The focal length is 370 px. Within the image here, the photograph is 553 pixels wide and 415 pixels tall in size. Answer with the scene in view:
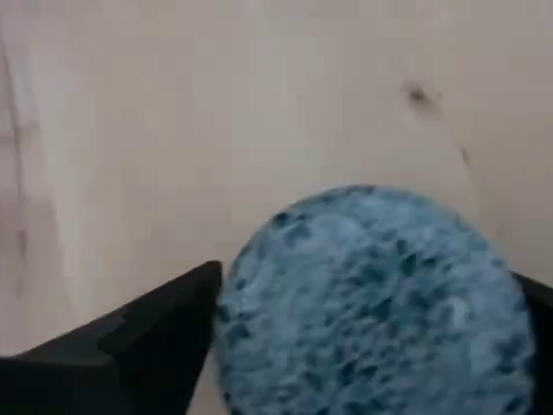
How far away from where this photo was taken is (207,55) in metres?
0.135

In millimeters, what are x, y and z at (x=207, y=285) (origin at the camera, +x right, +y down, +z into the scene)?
(-17, 19, 93)

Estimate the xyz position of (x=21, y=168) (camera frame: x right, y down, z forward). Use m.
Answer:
(-0.090, -0.014, 0.139)

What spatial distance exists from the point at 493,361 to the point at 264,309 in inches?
1.71

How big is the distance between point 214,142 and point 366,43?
6.2cm

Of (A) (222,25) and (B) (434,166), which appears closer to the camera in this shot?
(B) (434,166)

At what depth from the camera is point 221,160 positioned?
0.414ft

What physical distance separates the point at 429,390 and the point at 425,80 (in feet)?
0.313

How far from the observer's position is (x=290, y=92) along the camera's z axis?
0.127 m

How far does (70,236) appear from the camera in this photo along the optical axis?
130 millimetres

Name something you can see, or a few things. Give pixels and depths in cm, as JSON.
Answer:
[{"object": "round blue-grey speckled pot", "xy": [375, 301], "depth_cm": 6.9}]

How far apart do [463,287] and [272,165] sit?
7.2cm

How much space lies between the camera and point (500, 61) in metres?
0.116

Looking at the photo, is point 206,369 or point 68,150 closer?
point 206,369

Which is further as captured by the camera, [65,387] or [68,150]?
[68,150]

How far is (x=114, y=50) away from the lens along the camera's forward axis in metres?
0.143

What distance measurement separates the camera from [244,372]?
0.237 feet

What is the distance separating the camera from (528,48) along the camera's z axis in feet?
0.379
